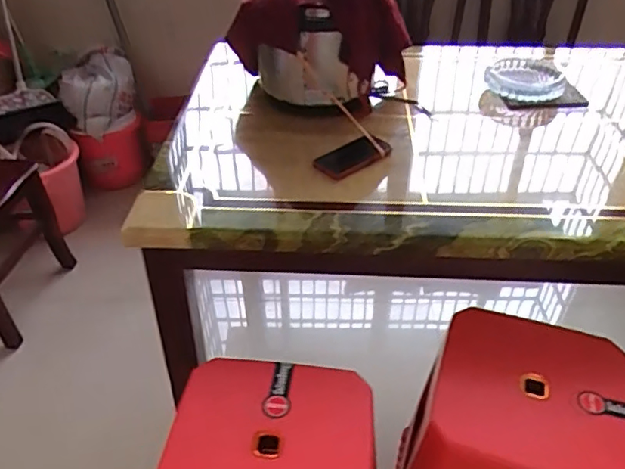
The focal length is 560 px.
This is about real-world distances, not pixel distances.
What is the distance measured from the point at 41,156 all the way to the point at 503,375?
2.246 meters

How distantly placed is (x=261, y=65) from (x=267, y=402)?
901 millimetres

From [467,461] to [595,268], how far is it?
43.9 centimetres

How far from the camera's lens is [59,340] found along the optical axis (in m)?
2.129

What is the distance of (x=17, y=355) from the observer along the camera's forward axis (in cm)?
205.5

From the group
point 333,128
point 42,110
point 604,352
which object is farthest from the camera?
point 42,110

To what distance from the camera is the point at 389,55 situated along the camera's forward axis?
1365 mm

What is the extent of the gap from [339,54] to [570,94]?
2.057ft

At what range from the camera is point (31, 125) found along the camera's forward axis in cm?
229.1

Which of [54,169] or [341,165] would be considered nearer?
[341,165]

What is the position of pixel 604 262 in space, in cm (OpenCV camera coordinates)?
(52.7, 5.1, 100.6)

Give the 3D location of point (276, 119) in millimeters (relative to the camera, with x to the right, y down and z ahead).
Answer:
(-93, -296, 1431)

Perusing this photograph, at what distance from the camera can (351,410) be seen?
855 millimetres

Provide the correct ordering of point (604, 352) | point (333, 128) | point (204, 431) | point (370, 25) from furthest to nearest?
point (333, 128)
point (370, 25)
point (604, 352)
point (204, 431)

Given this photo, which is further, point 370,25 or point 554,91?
point 554,91

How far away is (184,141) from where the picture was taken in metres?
1.281

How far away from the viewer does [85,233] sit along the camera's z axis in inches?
92.07

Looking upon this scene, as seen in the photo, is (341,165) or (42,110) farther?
(42,110)

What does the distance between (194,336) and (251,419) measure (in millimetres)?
461

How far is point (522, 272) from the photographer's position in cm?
103.9

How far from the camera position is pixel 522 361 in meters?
0.930

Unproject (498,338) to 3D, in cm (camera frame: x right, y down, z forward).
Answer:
(32.4, 18.1, 97.0)

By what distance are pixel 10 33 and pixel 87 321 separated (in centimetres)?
138.7
